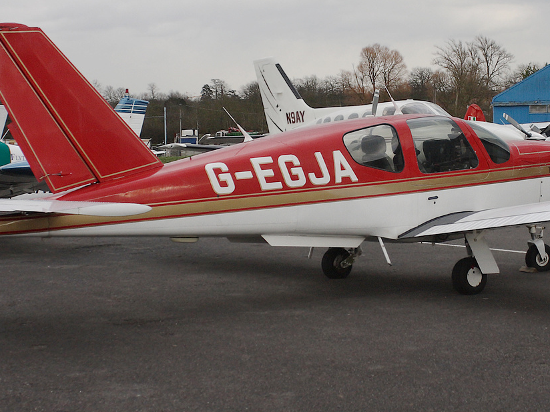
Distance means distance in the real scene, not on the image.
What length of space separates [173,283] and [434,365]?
12.7 ft

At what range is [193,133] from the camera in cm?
6492

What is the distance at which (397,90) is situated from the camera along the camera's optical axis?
63.2 m

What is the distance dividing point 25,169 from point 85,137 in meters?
5.74

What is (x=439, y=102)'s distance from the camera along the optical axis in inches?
2452

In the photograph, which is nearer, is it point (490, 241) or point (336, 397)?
point (336, 397)

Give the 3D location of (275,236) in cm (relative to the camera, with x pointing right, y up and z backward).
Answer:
(0, -29, -622)

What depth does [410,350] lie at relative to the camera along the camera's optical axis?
199 inches

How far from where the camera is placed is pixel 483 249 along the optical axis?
6.61m

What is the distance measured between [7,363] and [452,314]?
152 inches

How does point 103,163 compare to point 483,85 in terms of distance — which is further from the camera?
point 483,85

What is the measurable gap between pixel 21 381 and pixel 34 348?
31.2 inches

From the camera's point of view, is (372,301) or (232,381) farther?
(372,301)

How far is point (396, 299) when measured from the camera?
22.0 feet

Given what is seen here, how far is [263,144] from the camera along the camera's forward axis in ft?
21.0

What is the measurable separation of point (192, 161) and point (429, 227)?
8.19 feet

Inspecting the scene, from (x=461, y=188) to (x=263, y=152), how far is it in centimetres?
224

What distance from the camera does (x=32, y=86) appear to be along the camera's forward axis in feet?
19.3

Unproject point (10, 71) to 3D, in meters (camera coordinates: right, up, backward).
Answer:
(-2.43, 1.24, -5.87)

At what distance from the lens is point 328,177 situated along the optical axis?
6306 millimetres

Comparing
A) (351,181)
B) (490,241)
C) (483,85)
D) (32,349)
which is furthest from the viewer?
(483,85)

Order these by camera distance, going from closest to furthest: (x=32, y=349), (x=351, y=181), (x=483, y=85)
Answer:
(x=32, y=349), (x=351, y=181), (x=483, y=85)

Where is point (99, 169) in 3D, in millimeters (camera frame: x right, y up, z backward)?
(-1616, 338, -5918)
